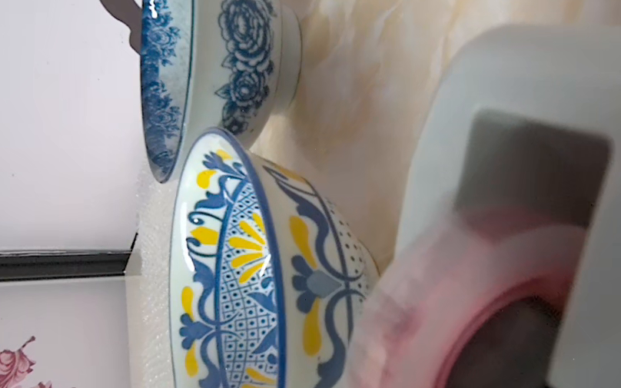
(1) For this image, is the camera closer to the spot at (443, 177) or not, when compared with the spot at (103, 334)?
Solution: yes
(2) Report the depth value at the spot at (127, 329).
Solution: around 86.2 cm
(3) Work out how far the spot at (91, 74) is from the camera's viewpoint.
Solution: around 51.5 cm
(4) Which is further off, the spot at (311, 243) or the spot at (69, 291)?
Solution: the spot at (69, 291)
